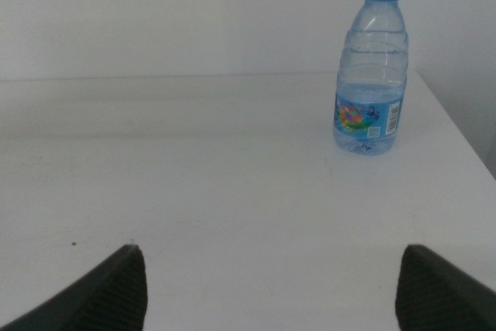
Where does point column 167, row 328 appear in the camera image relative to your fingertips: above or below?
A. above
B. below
B.

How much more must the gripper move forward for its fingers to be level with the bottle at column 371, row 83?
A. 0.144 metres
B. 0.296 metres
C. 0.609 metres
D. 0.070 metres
B.

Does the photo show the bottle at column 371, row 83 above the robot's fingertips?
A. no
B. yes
B.

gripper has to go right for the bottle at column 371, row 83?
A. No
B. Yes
B.

